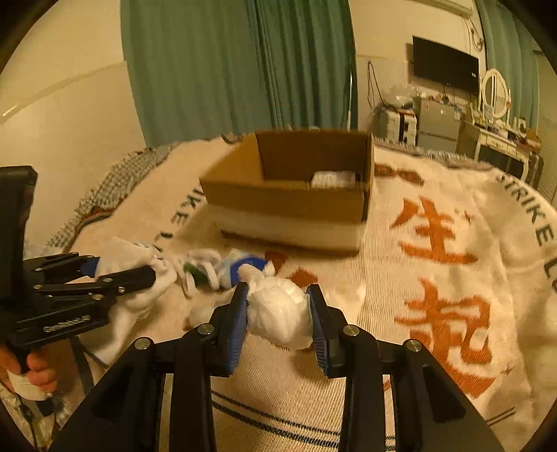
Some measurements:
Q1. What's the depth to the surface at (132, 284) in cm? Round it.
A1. 13

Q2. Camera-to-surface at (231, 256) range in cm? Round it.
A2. 28

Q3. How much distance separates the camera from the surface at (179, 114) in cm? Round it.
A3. 100

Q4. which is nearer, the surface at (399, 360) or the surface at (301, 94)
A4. surface at (399, 360)

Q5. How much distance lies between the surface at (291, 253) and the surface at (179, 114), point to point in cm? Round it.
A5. 116

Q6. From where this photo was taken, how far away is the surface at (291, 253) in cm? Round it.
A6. 29

